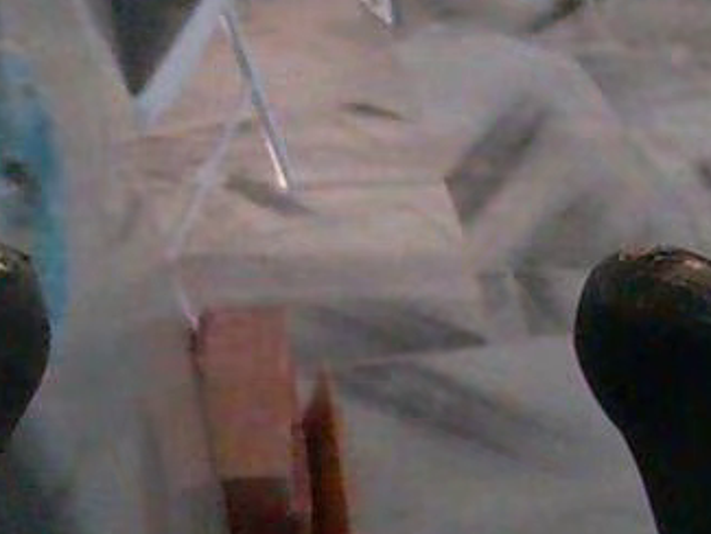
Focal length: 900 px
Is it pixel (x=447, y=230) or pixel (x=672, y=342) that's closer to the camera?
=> pixel (x=672, y=342)
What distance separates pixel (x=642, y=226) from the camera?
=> 50.7 inches
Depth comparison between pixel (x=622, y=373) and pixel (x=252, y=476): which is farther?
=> pixel (x=252, y=476)
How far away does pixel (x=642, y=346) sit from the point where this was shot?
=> 3.8 inches
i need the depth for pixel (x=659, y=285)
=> 3.8 inches
